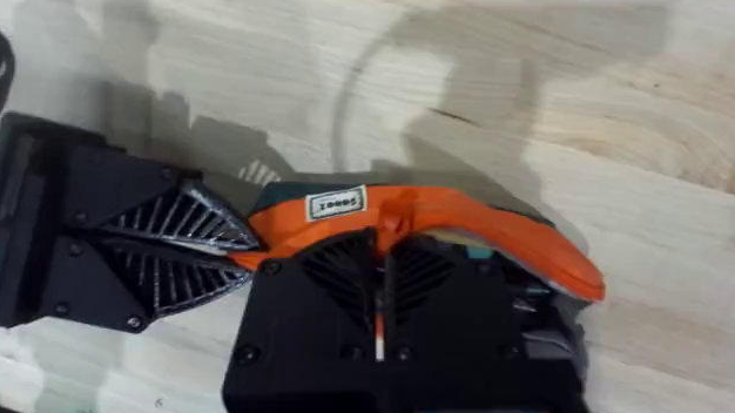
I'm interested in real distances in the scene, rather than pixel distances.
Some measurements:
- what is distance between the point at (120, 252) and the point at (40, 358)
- 267 mm.
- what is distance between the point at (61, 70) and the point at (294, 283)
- 281 mm.
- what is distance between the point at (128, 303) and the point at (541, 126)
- 261 mm.
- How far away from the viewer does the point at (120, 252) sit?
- 220 mm.
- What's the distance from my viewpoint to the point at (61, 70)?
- 312 mm.
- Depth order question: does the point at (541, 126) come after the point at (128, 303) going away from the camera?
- Yes.
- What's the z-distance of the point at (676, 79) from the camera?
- 261 mm.
